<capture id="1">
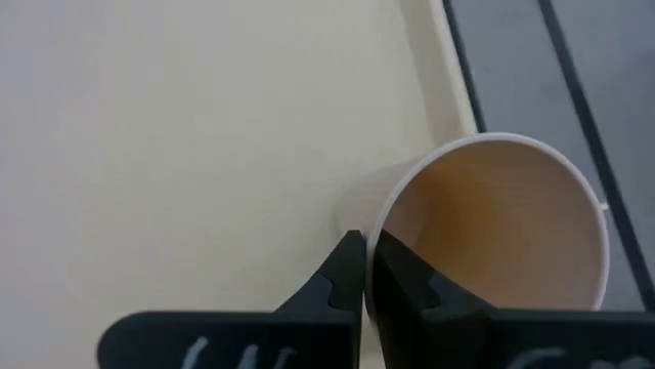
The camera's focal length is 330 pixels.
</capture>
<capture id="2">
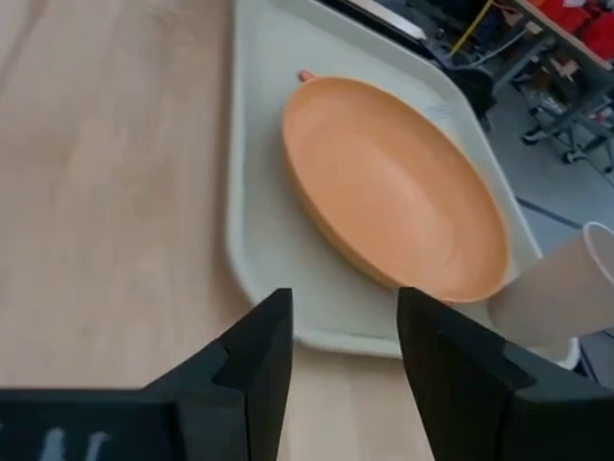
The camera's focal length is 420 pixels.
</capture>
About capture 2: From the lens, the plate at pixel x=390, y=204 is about 37.1 cm away.
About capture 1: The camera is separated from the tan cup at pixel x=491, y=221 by 13.7 cm.
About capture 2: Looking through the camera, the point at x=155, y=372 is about 19.9 cm away.
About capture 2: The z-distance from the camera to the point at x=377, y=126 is 41.2 cm.
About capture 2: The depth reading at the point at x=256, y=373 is 6.3 cm.
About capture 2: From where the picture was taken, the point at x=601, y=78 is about 254.5 cm away.
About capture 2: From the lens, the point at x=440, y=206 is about 40.4 cm away.
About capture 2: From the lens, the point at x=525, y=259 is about 41.6 cm away.
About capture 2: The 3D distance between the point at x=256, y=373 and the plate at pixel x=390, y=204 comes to 32.2 cm.
